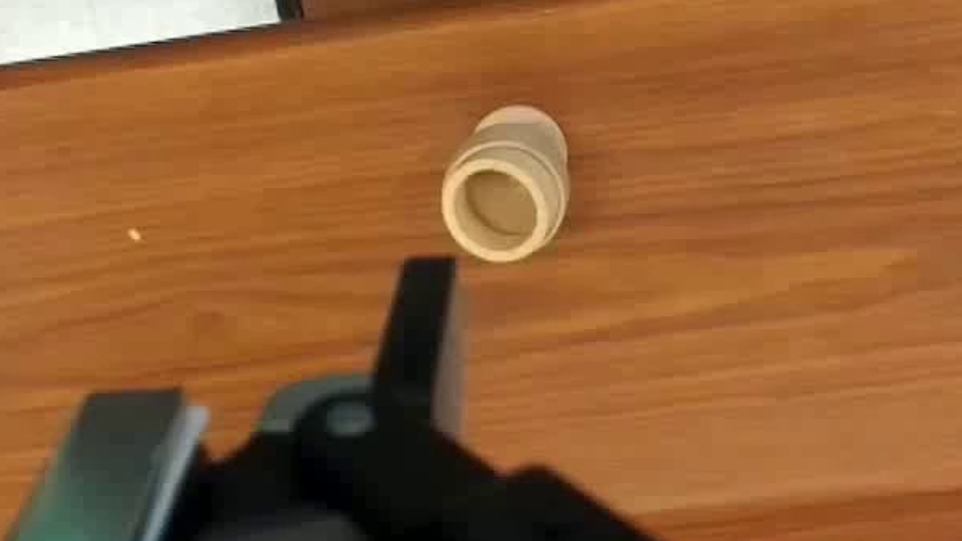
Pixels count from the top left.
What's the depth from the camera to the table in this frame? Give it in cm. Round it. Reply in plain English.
In camera coordinates, the table has a depth of 47 cm.
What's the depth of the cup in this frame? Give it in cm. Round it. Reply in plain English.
In camera coordinates, the cup has a depth of 44 cm.
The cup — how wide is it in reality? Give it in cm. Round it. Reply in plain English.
A gripper closing on the cup needs an opening of about 5 cm.
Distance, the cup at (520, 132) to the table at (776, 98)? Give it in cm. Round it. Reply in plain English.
Taking depth into account, the cup and the table are 11 cm apart.
